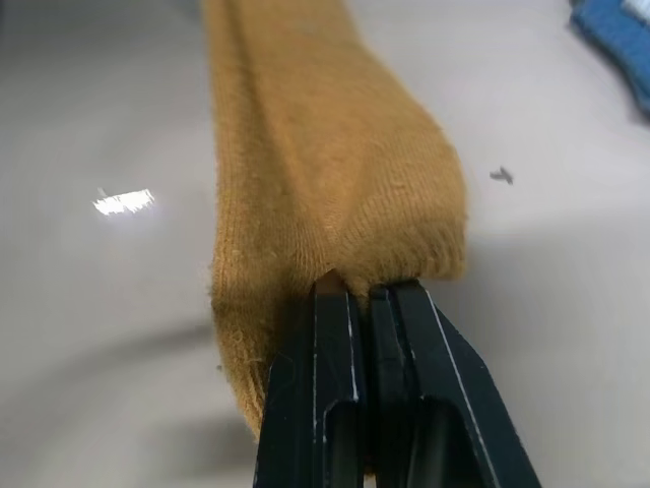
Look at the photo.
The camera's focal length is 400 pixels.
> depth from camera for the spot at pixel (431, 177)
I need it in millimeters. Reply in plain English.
The estimated depth of the spot at pixel (431, 177) from the camera is 102 mm.
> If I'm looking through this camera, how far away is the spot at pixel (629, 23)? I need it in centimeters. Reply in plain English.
The camera is separated from the spot at pixel (629, 23) by 18.4 cm.
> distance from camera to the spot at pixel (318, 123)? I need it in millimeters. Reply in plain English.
Relative to the camera, the spot at pixel (318, 123) sits at a depth of 125 mm.
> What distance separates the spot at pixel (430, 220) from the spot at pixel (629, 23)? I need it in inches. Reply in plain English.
The spot at pixel (629, 23) lies at a distance from the spot at pixel (430, 220) of about 7.0 in.
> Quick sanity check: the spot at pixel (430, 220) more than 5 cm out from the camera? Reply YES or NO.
YES
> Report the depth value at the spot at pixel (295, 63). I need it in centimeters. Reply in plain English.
Measured from the camera, the spot at pixel (295, 63) is 14.3 cm away.
